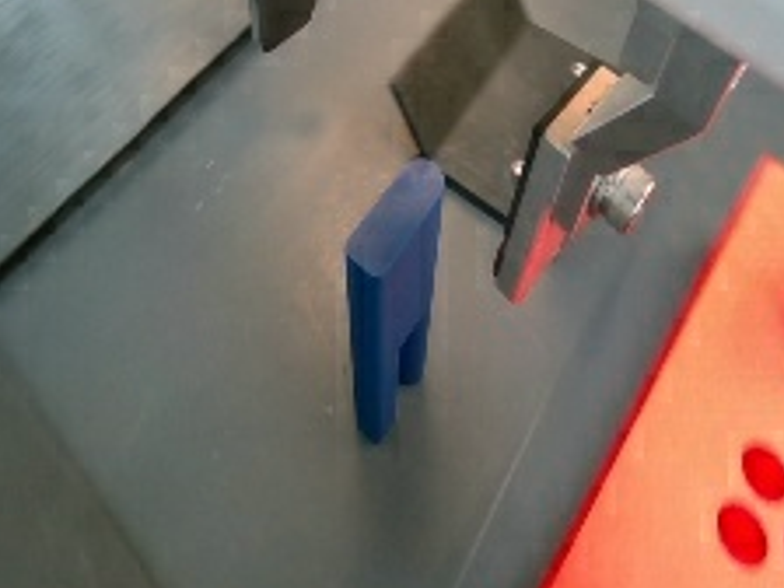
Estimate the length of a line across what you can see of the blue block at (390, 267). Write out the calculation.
Physical size ≈ 9.9 cm
Opposite edges: (372, 439), (400, 175)
Size in the image = √((400 − 372)² + (439 − 175)²) = 265 px
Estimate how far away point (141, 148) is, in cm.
33.2
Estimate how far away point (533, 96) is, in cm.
32.9
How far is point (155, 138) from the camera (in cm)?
33.6
